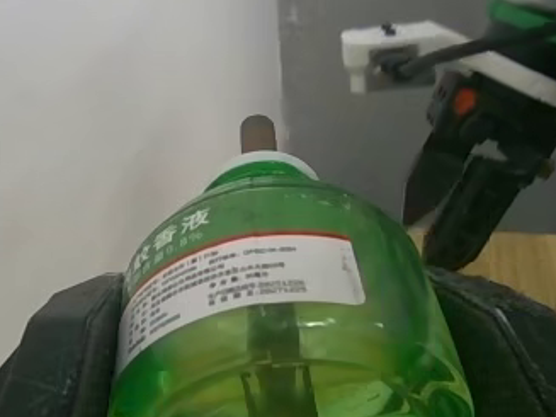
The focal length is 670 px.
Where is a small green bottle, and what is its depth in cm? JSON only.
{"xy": [291, 400], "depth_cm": 7.1}
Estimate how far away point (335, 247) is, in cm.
7.6
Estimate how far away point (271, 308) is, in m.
0.07
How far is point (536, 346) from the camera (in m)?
0.07
